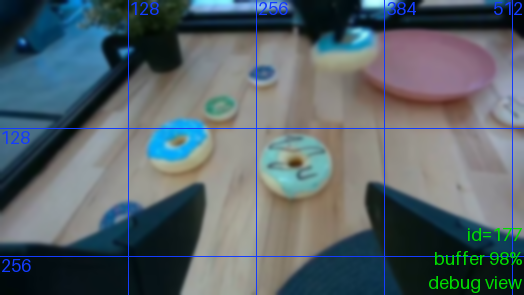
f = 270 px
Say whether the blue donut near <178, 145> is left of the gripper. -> yes
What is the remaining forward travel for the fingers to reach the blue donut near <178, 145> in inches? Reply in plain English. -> Looking down the gripper's axis, the fingertips are behind the blue donut near <178, 145> by 9.2 inches.
